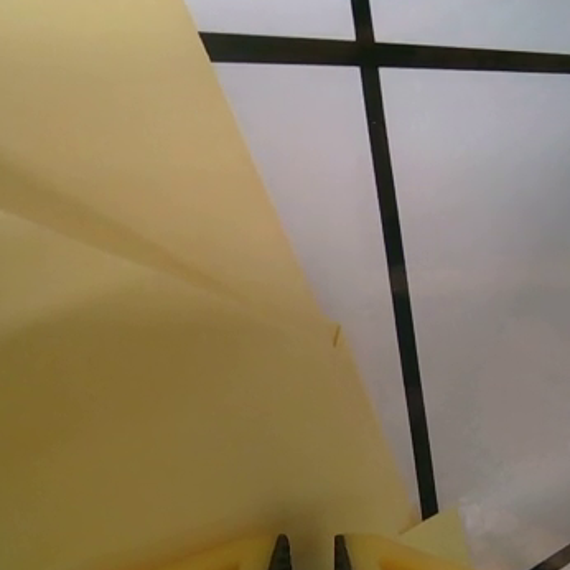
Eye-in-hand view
Estimate the distance between the fingertips and the pale yellow paper at 30,73.
Answer: About 7.4 centimetres straight-line.
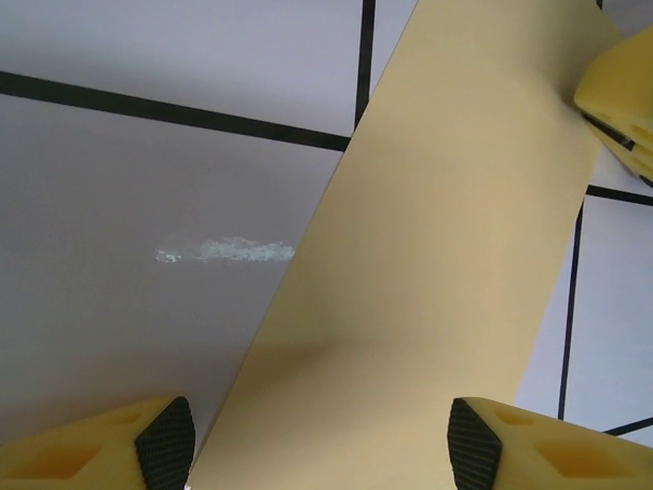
Estimate the distance between the fingertips and the pale yellow paper at 407,309.
Answer: About 4.3 centimetres straight-line.
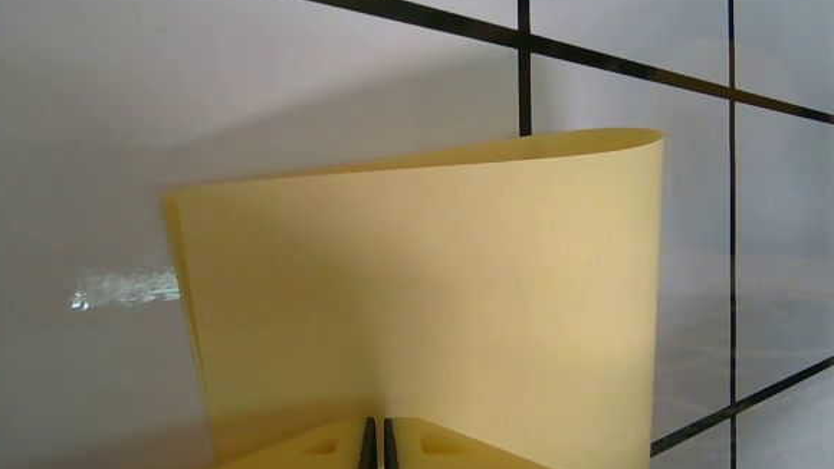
Estimate the distance between the fingertips and the pale yellow paper at 468,289.
Answer: About 3.2 centimetres straight-line.
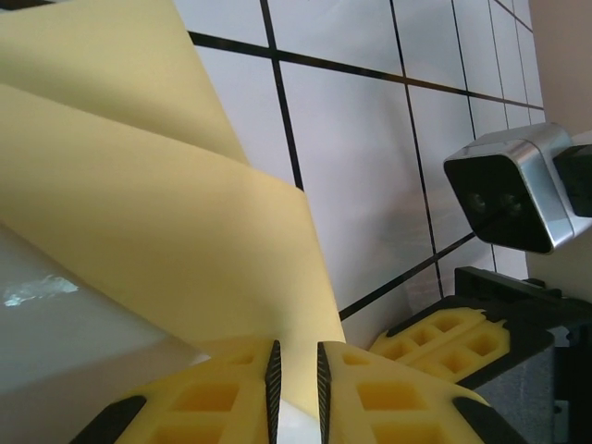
Estimate the distance between the fingertips and the pale yellow sheet at 198,240.
Answer: About 3.9 centimetres straight-line.
